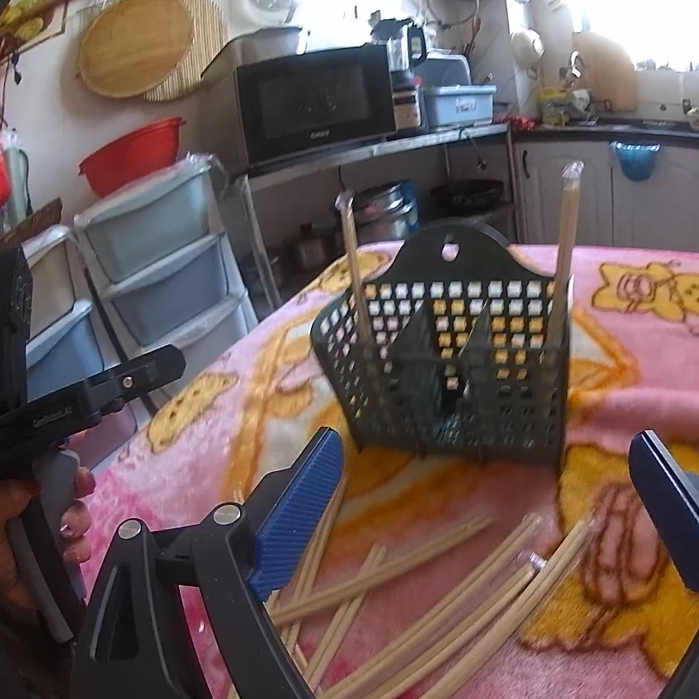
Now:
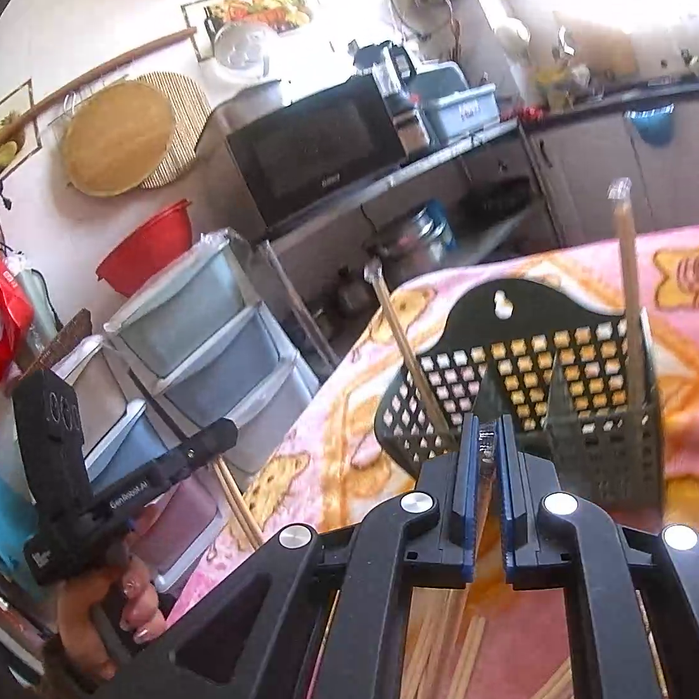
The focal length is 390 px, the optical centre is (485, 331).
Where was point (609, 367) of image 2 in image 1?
[532, 328]
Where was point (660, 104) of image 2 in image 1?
[648, 141]
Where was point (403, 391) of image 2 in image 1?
[343, 310]
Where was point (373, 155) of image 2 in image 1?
[365, 122]
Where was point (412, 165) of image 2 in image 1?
[398, 141]
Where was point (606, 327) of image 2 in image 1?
[536, 286]
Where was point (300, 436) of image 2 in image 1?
[233, 359]
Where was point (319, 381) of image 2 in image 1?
[260, 321]
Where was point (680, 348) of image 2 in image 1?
[604, 342]
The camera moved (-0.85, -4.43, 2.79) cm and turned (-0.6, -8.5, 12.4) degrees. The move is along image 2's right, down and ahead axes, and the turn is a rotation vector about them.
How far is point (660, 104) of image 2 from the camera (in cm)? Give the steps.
In image 1: (648, 141)
Lens distortion: too large to triangulate
Estimated depth: about 111.2 cm
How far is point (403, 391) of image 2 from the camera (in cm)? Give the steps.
In image 1: (343, 310)
Lens distortion: too large to triangulate
Estimated depth: about 28.0 cm
